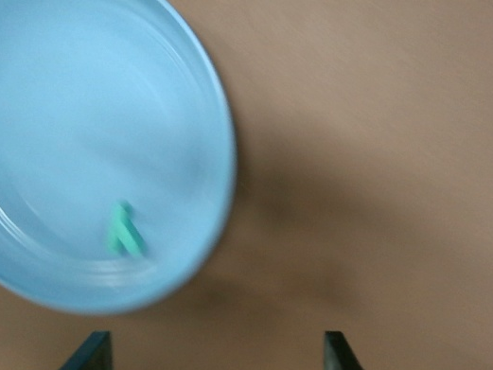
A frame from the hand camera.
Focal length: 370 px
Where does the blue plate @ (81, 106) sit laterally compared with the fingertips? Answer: Maybe 3.2 in to the left.
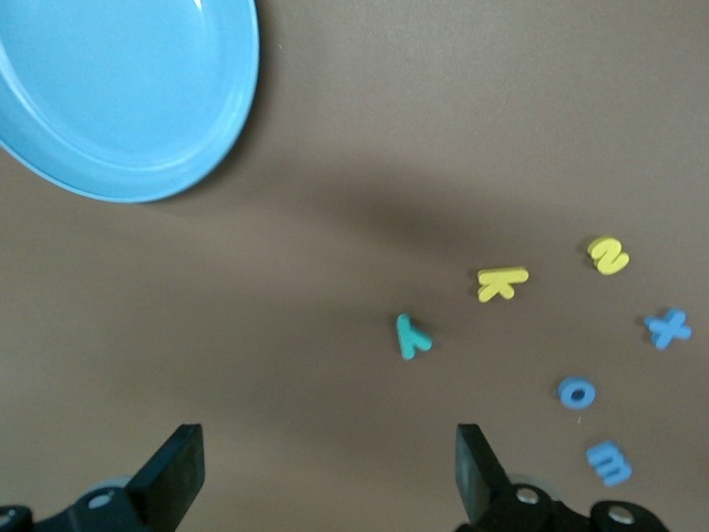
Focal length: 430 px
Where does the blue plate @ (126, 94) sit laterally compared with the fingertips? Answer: Maybe 5.4 in to the left.
